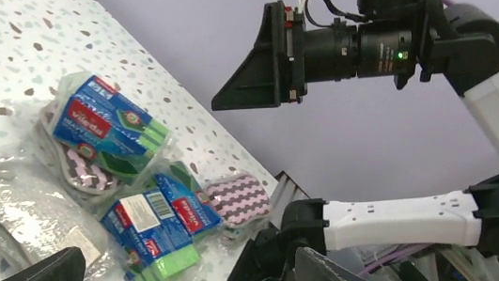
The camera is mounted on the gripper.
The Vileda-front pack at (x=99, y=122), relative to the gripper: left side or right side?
left
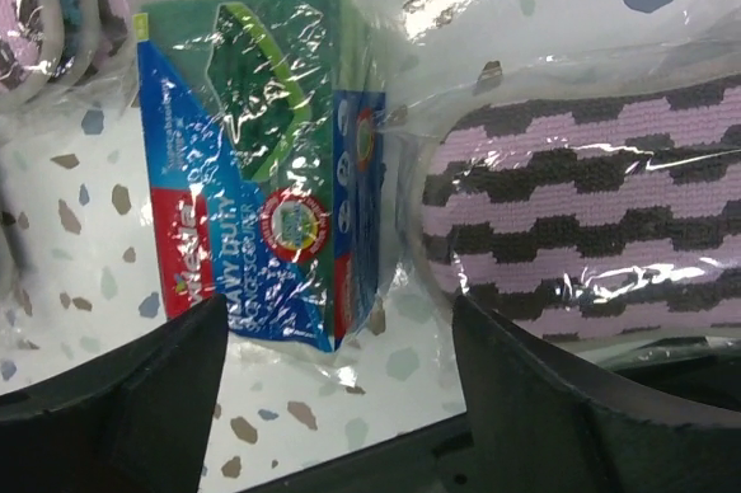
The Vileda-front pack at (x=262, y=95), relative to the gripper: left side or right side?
left
